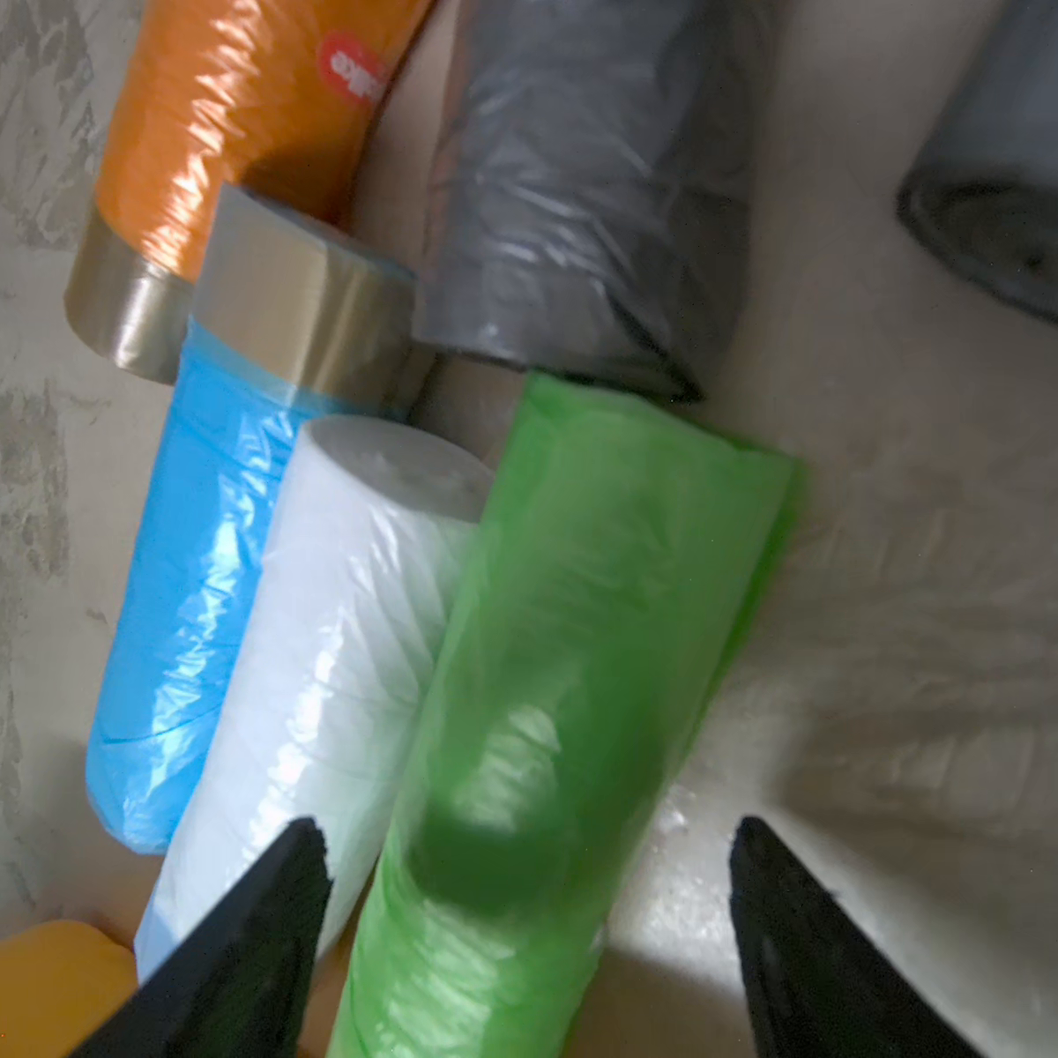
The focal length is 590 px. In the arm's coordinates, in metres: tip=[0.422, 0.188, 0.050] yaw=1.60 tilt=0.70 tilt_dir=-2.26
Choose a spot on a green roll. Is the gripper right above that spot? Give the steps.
Green roll: at (604, 566)
Where the gripper would land: (528, 863)
Offset right in the picture ≈ 0.015 m
Offset up in the picture ≈ 0.047 m
Picture right, in the arm's axes = (cos(yaw), sin(yaw)) = (cos(1.60), sin(1.60)) = (-0.029, 1.000)
Picture up, in the arm's axes = (-sin(yaw), cos(yaw)) = (-1.000, -0.029)
Move = offset right × picture right + offset up × picture up = 0.015 × (-0.029, 1.000) + 0.047 × (-1.000, -0.029) = (-0.047, 0.014) m
New position = tip + move = (0.422, 0.188) + (-0.047, 0.014) = (0.375, 0.202) m
Distance to move = √((-0.047)² + 0.014²) = 0.049 m
Lined up (within 0.02 m)? 0.049 ≥ 0.02, so no
